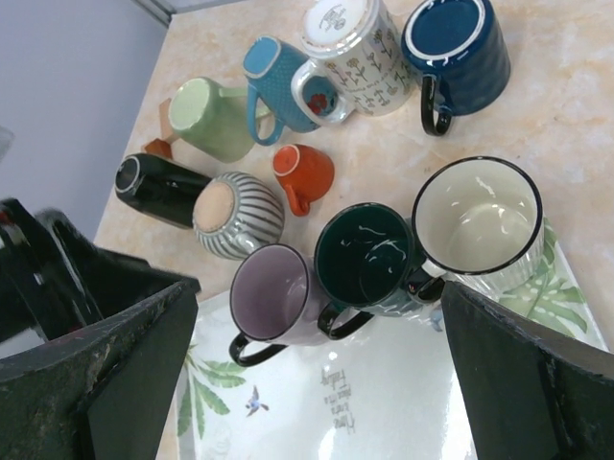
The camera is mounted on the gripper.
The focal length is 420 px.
Of the left or right border of the picture, which does the green mug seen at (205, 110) sit nearer to?
Left
For someone standing opposite the camera and facing it, is the orange cup to their right or left of the green mug?
Left
